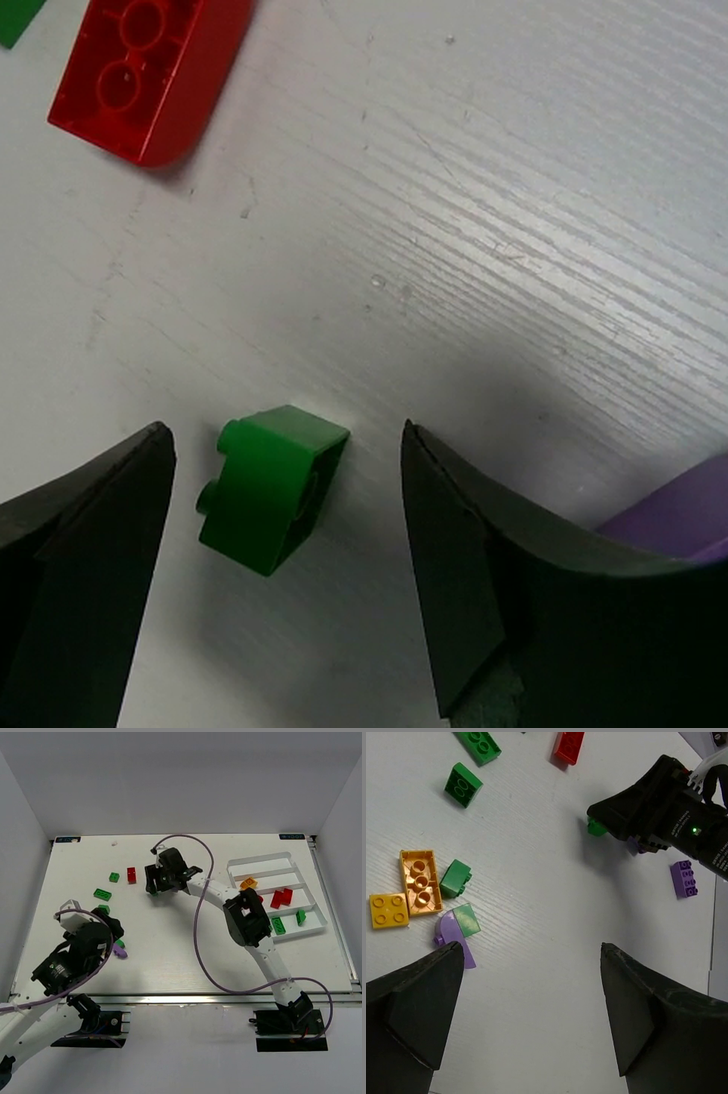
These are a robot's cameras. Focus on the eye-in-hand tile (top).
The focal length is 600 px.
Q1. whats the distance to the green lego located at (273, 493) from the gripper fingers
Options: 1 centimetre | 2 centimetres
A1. 2 centimetres

